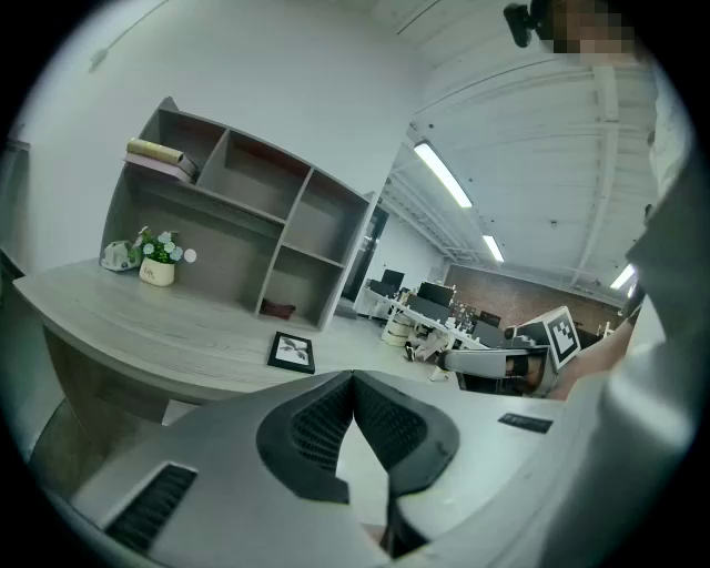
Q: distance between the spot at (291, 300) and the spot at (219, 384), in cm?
approx. 49.6 cm
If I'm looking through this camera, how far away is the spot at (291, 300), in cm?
approx. 70.5 cm
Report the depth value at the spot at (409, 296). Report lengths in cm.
approx. 296.0 cm
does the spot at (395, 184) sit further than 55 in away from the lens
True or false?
true
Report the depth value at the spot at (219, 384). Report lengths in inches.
approx. 8.8 in
